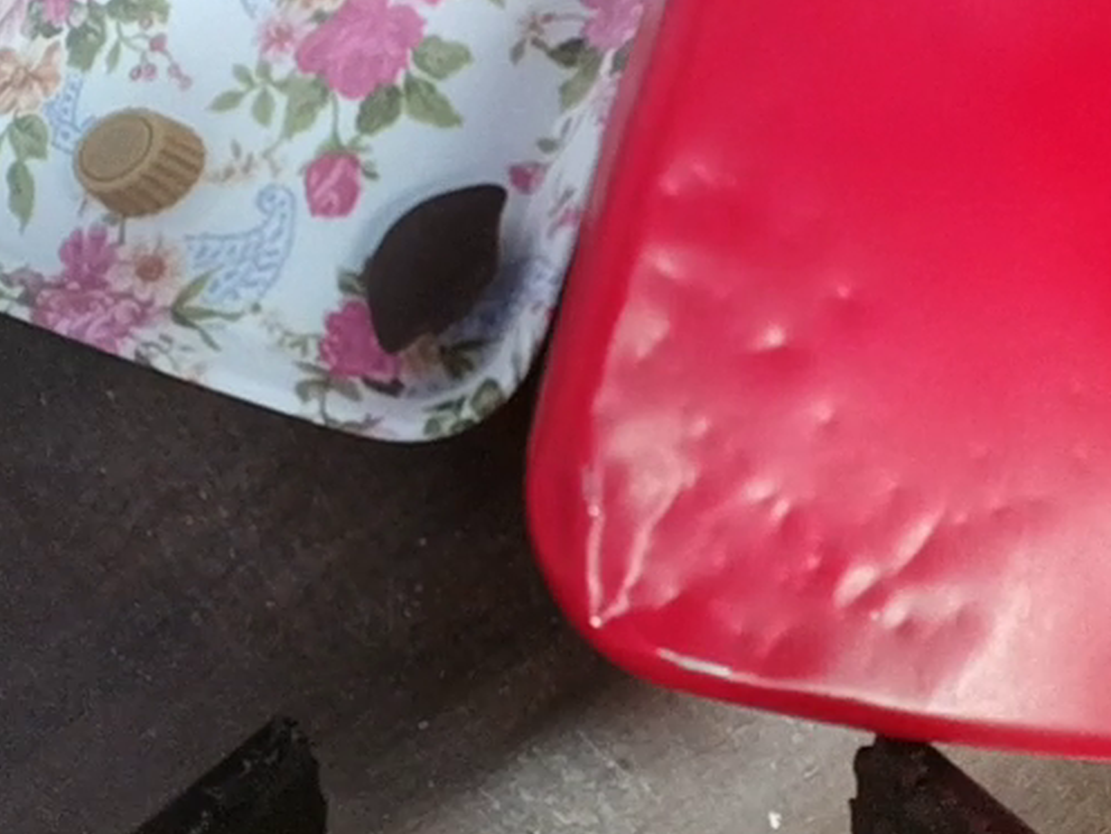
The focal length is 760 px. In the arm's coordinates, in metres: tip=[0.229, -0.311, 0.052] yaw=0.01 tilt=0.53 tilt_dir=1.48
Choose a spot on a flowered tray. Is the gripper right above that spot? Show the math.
Flowered tray: at (386, 10)
Spot straight below the gripper: (575, 681)
Error right in the picture ~ -0.041 m
Error up in the picture ~ 0.131 m
Picture right, in the arm's axes = (cos(yaw), sin(yaw)) = (cos(0.01), sin(0.01)) = (1.000, 0.010)
Picture up, in the arm's axes = (-sin(yaw), cos(yaw)) = (-0.010, 1.000)
Move = error right * picture right + error up * picture up = -0.041 * (1.000, 0.010) + 0.131 * (-0.010, 1.000) = (-0.042, 0.131) m
Target = tip + move = (0.229, -0.311) + (-0.042, 0.131) = (0.187, -0.180) m
Distance to move = sqrt((-0.042)**2 + 0.131**2) = 0.138 m
Lined up (within 0.02 m)? 0.138 >= 0.02, so no
